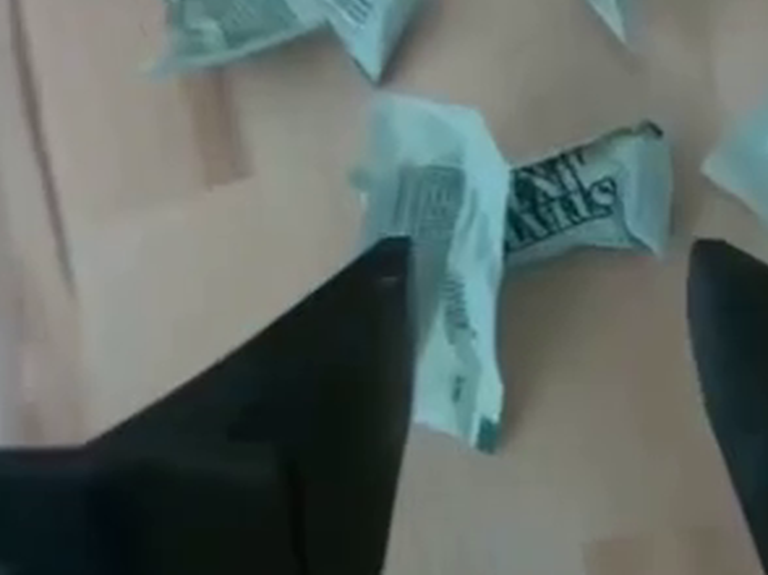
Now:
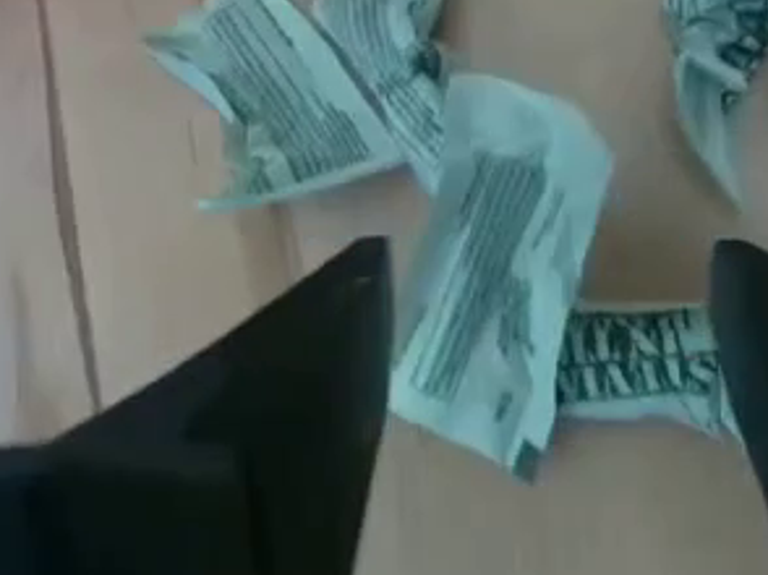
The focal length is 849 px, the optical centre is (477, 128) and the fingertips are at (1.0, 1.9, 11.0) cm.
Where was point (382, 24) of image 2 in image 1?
out of view
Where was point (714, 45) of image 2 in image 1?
out of view
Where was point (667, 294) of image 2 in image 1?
[570, 138]
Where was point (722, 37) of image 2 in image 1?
out of view
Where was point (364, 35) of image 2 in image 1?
out of view
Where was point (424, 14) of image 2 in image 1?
out of view
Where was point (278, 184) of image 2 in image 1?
[215, 51]
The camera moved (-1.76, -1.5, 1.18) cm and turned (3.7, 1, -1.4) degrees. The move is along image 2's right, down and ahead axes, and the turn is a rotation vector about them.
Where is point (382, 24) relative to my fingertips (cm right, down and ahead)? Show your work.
In image 1: out of view, so can't triangulate
Depth by eye ≈ 14.7 cm
Right of the camera = (x - centre x) · depth / focal length = (382 - 477) · 14.7 / 849 = -1.6 cm
Down from the camera = (y - centre y) · depth / focal length = (24 - 128) · 14.7 / 849 = -1.8 cm
Offset = (right, down, depth) - fingertips = (-1.6, -1.8, 14.7) - (1.0, 1.9, 11.0) = (-2.6, -3.7, 3.7) cm
Between the fingers? no
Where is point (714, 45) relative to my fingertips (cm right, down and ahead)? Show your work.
In image 1: out of view, so can't triangulate
Depth by eye ≈ 14.0 cm
Right of the camera = (x - centre x) · depth / focal length = (714 - 477) · 14.0 / 849 = 3.9 cm
Down from the camera = (y - centre y) · depth / focal length = (45 - 128) · 14.0 / 849 = -1.4 cm
Offset = (right, down, depth) - fingertips = (3.9, -1.4, 14.0) - (1.0, 1.9, 11.0) = (2.9, -3.3, 3.0) cm
Between the fingers? no
